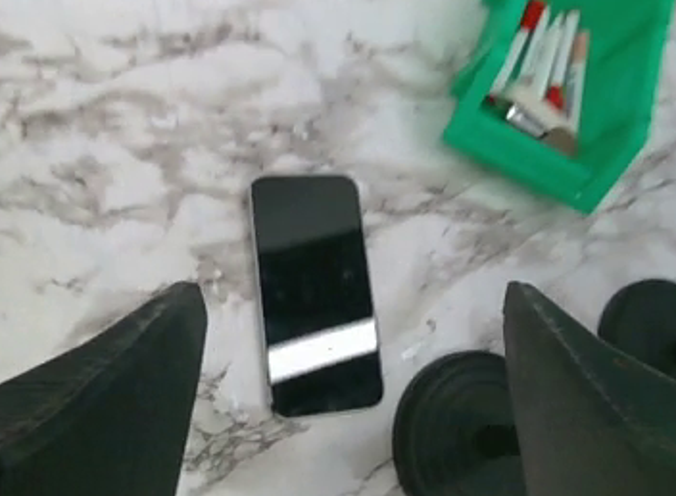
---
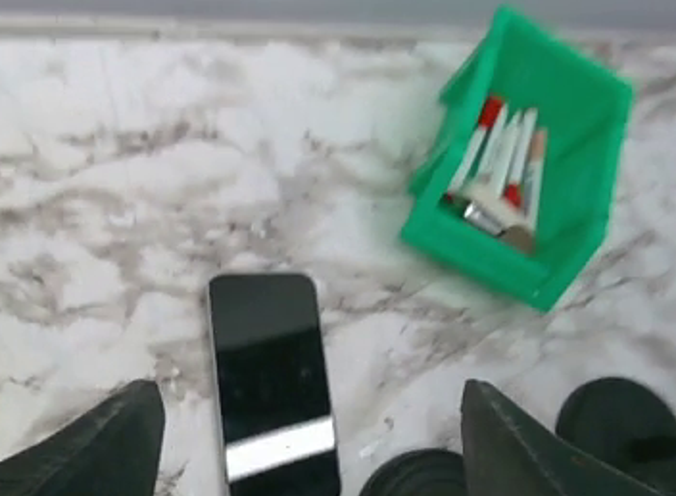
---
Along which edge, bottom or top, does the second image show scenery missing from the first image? top
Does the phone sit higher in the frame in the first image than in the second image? yes
